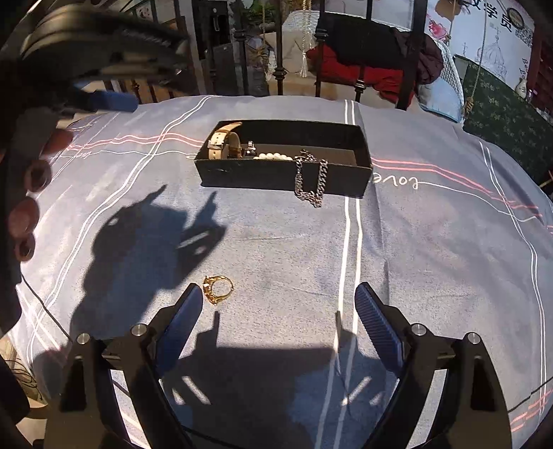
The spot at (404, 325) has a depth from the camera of 7.2 centimetres.
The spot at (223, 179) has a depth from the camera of 24.9 centimetres.
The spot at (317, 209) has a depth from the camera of 23.0 centimetres.
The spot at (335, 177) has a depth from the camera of 22.4 centimetres.
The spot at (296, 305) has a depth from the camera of 16.3 centimetres.
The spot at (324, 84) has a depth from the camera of 88.8 centimetres.
